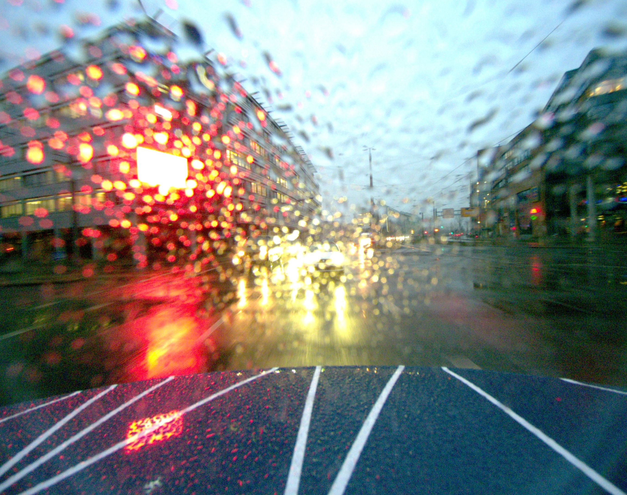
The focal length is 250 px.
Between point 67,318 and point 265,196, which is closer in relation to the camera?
point 67,318

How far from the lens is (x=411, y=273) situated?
33.7ft

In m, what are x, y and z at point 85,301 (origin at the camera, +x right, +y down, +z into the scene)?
(-7.11, 1.68, 7.84)

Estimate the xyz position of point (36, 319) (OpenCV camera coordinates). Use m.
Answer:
(-6.72, 1.74, 6.14)

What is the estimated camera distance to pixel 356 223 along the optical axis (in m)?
23.1

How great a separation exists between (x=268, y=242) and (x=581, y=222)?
59.1 meters

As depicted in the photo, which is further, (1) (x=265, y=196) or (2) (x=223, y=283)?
(1) (x=265, y=196)

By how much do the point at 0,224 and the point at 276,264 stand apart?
40.2 m

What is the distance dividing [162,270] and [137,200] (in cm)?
1293

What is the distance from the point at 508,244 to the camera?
25419 mm

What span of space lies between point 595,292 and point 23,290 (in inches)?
770

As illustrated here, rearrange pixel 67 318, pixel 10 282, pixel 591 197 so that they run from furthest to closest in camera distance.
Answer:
pixel 591 197, pixel 10 282, pixel 67 318

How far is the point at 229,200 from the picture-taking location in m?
30.5

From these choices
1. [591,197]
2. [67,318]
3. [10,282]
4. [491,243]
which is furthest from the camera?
[591,197]

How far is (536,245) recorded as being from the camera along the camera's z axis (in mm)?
21868

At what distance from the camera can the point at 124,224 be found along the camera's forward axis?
25.1m

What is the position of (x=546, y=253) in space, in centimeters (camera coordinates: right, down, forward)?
(1472, 40, 1517)

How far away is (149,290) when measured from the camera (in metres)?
9.52

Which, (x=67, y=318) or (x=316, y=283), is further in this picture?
(x=316, y=283)

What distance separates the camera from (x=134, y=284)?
10796 mm

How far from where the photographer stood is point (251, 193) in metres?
36.5

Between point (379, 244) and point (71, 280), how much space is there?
33.4 m

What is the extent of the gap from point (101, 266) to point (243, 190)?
18.1 metres
